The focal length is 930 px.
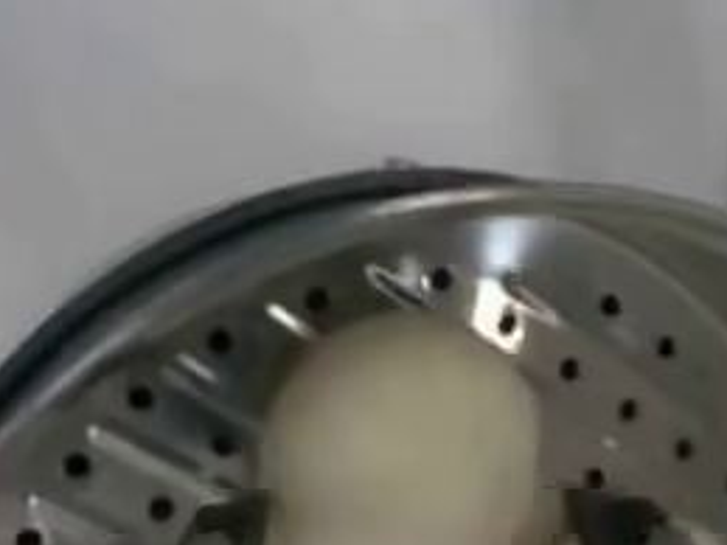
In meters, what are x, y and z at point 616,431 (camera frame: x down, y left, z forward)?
(0.049, -0.077, 0.279)

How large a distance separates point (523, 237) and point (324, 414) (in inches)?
2.91

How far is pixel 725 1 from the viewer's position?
441mm

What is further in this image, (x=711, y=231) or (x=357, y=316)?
(x=357, y=316)

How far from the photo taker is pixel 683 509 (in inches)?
11.44

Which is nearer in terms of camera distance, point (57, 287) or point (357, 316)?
point (357, 316)

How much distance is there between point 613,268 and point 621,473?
64mm

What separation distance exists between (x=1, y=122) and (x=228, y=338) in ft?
0.569

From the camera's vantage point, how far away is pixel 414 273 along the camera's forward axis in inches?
10.04

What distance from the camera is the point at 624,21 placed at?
0.428 metres

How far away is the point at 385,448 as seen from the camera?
0.245m

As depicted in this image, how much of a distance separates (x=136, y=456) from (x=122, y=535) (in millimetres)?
22

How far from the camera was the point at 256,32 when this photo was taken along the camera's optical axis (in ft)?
1.261

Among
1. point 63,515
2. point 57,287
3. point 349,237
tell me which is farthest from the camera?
point 57,287

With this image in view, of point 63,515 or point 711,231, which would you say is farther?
point 63,515

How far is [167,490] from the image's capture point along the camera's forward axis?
24.3 cm

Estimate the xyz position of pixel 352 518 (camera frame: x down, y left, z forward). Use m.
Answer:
(0.065, 0.003, 0.243)

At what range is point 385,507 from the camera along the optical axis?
0.798ft

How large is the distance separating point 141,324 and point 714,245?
12.5 cm

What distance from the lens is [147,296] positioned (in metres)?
0.201

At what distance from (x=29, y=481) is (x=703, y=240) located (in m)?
0.172

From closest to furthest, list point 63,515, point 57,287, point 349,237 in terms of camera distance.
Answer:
1. point 349,237
2. point 63,515
3. point 57,287

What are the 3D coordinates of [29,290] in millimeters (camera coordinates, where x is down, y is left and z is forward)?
(8, 133, 370)
